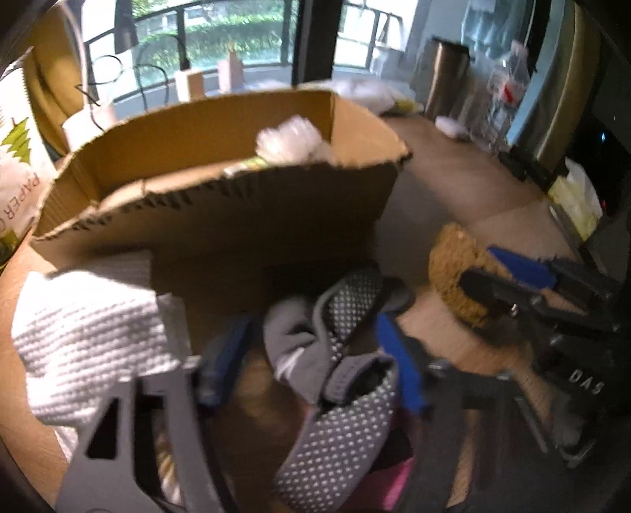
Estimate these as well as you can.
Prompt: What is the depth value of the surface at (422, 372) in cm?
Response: About 7.1cm.

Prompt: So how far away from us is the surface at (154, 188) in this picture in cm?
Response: About 18.4cm.

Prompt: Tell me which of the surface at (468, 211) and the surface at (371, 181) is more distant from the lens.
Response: The surface at (468, 211).

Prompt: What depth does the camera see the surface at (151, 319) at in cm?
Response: About 8.0cm.

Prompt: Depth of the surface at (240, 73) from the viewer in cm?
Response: About 28.2cm.

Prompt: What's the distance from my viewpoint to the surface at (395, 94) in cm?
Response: About 31.9cm.

